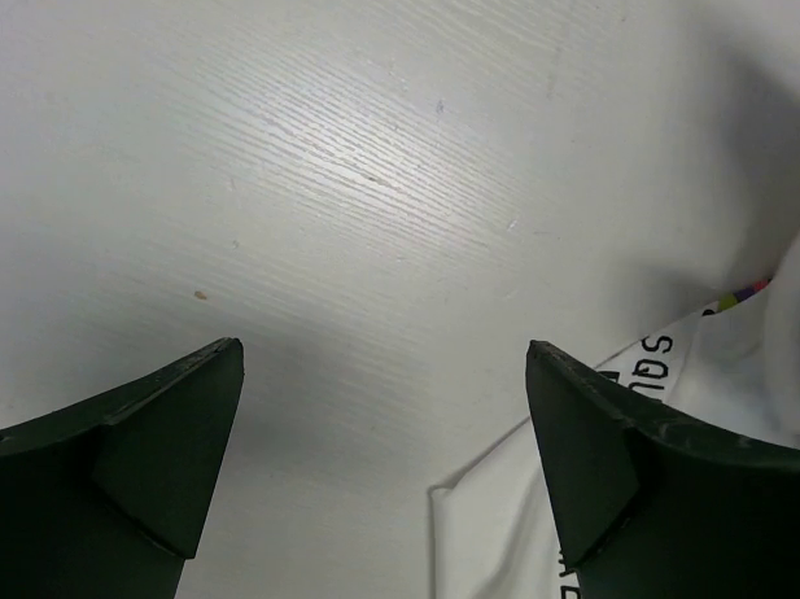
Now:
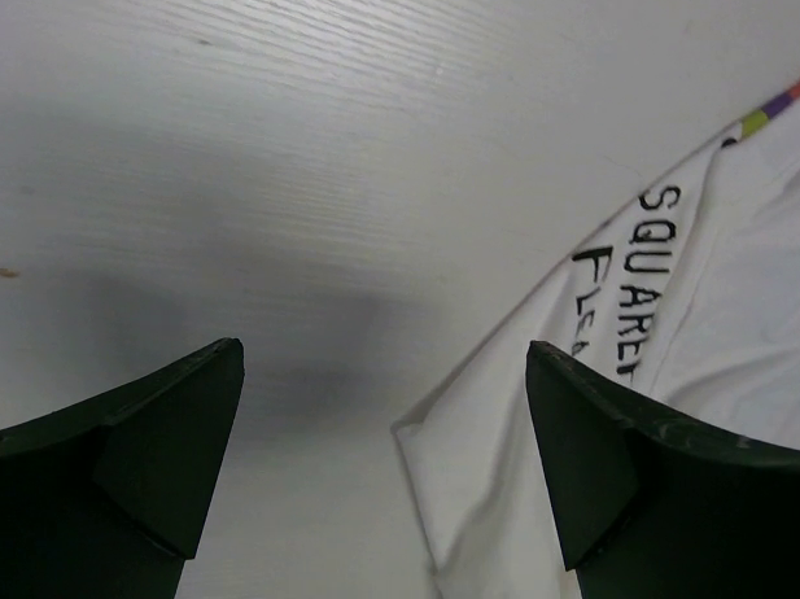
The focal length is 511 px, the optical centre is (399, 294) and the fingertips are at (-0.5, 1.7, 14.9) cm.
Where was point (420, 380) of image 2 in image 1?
[458, 450]
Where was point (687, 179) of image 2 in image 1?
[677, 334]
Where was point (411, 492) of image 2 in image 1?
[432, 555]
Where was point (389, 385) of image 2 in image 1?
[430, 449]
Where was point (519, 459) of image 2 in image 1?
[527, 545]
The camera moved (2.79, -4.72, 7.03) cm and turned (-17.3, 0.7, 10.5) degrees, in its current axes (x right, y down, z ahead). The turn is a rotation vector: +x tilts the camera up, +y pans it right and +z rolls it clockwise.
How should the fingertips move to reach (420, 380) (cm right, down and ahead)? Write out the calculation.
Same point in image 1: (458, 450)
Lens distortion: small
With the camera's turn undone = (458, 450) rotated by (17.3, -0.7, -10.5) degrees = (462, 280)
Shift in y = 280 - 380 = -100 px
Pixels from centre = 280 - 294 = -14 px
Depth = (focal length * move down - pixels from centre * move ahead) / shift = (511 * (-4.72) - (-14) * 7.03) / (-100) = (-2411.92 - (-98.42)) / (-100) = -2313.5 / (-100) = 23.1 cm
Right of the camera = (x - centre x) * depth / focal length = (420 - 399) * 23.1 / 511 = 0.9 cm
Down from the camera = (y - centre y) * depth / focal length = (380 - 294) * 23.1 / 511 = 3.9 cm
Offset = (right, down, depth) - fingertips = (0.9, 3.9, 23.1) - (-0.5, 1.7, 14.9) = (1.4, 2.2, 8.2) cm
Between the fingers? no
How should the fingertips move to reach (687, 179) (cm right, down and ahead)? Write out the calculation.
Same point in image 1: (677, 334)
Lens distortion: small
With the camera's turn undone = (677, 334) rotated by (17.3, -0.7, -10.5) degrees = (668, 125)
Shift in y = 125 - 179 = -54 px
Pixels from centre = 125 - 294 = -169 px
Depth = (focal length * move down - pixels from centre * move ahead) / shift = (511 * (-4.72) - (-169) * 7.03) / (-54) = (-2411.92 - (-1188.07)) / (-54) = -1223.85 / (-54) = 22.7 cm
Right of the camera ≈ 13.0 cm
Down from the camera ≈ -5.1 cm
Offset = (right, down, depth) - fingertips = (13.0, -5.1, 22.7) - (-0.5, 1.7, 14.9) = (13.5, -6.8, 7.8) cm
Between the fingers? no
